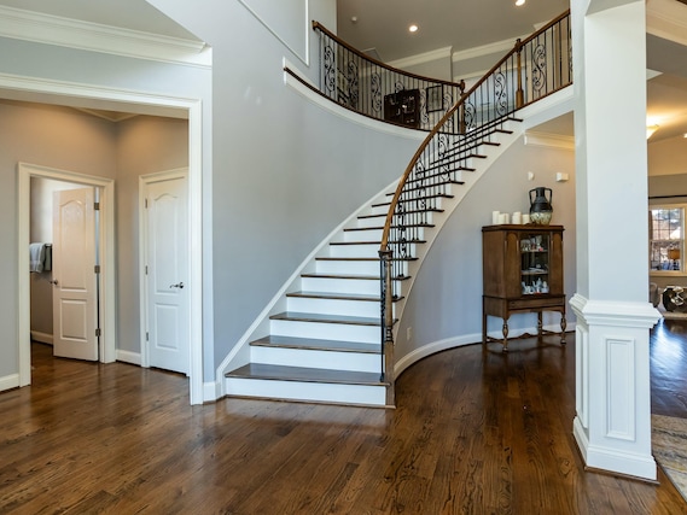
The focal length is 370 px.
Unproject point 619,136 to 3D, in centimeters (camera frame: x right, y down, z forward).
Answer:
(146, -64, 203)

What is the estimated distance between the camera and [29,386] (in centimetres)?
333

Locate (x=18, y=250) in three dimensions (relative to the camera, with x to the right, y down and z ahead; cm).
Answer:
(-304, -7, 333)

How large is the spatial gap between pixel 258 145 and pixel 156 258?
66.5 inches

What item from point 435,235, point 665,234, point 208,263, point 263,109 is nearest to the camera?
point 208,263

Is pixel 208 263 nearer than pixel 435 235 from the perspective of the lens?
Yes

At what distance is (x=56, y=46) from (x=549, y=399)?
456cm

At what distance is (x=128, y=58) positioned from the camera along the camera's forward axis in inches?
106

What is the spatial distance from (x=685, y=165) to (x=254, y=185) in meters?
9.60

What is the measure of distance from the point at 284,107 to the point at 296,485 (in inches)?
135

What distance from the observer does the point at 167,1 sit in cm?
246

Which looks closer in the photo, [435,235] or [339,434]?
[339,434]

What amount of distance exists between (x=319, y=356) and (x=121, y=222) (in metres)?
2.81

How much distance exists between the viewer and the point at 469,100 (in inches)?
303

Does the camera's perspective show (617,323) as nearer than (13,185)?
Yes

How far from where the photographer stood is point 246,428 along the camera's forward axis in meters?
2.55

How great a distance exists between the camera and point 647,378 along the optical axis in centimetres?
201

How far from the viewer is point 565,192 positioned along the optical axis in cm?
556

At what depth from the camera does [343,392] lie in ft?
9.65

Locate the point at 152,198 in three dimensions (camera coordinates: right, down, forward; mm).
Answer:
(-2090, -646, 3964)

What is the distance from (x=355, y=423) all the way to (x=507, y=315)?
2792 millimetres

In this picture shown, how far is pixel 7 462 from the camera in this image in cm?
209

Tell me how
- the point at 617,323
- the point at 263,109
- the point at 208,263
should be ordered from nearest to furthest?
the point at 617,323, the point at 208,263, the point at 263,109
